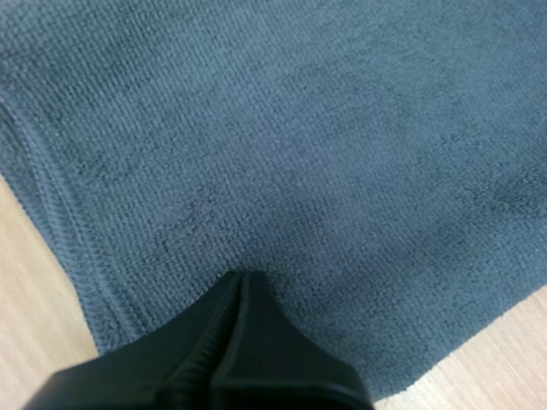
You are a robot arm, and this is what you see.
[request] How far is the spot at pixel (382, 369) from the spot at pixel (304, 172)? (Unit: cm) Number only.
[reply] 7.7
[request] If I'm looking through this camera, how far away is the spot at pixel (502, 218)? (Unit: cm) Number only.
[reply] 12.9
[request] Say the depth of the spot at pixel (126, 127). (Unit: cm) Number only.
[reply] 12.0
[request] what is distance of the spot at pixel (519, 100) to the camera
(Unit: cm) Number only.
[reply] 13.7
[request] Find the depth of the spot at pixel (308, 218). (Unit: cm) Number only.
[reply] 12.5
